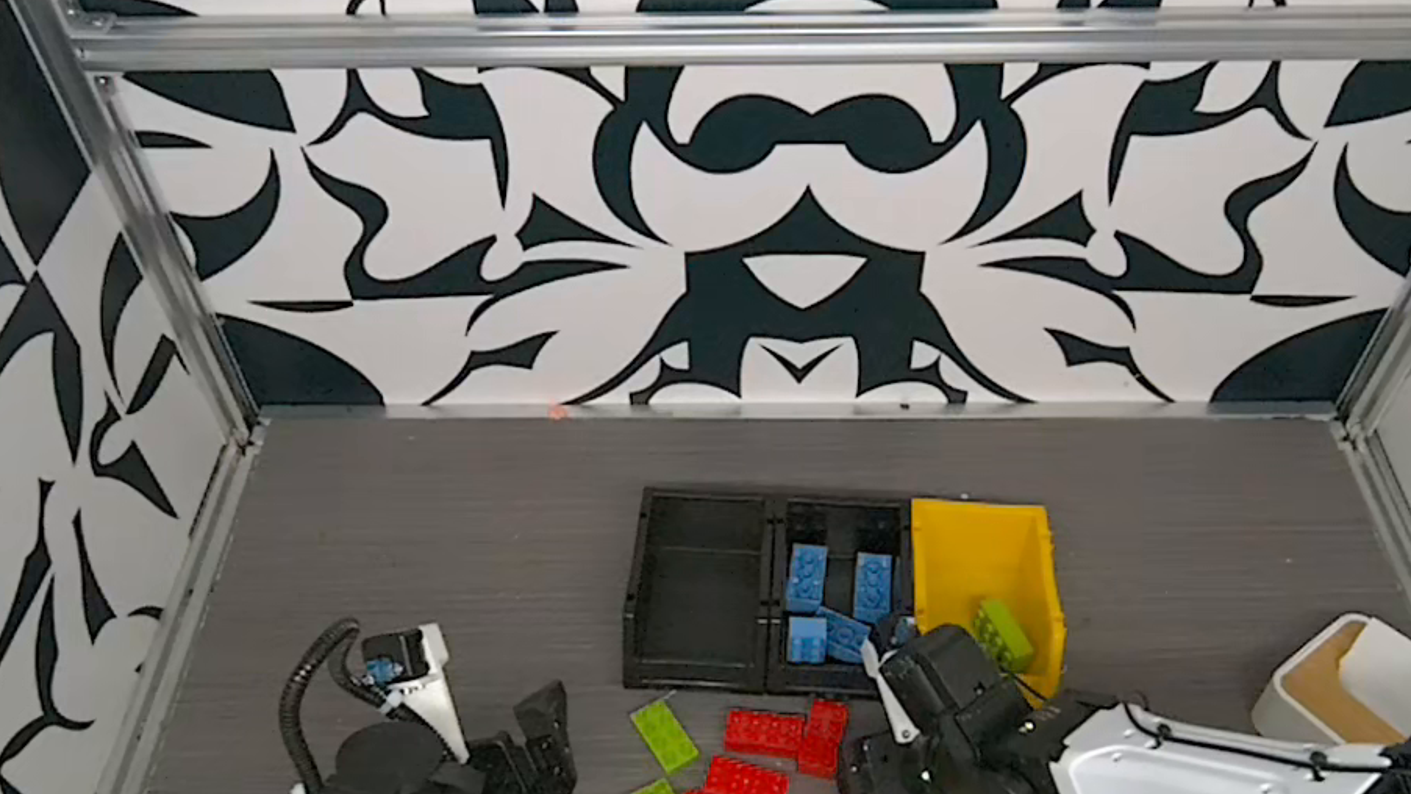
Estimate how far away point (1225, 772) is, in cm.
57.8
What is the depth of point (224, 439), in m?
1.272
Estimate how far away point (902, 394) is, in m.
1.277
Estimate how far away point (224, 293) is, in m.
1.161
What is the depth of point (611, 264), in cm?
115.2
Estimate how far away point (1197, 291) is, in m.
1.211
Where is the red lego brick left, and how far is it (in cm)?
(761, 732), 98.1 cm
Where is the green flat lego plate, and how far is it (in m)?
(657, 724), 1.002 m
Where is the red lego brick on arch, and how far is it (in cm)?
(747, 782), 93.3 cm
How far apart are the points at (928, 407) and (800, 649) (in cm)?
40.2
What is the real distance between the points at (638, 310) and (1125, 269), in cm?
48.4
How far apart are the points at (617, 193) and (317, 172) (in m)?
0.270
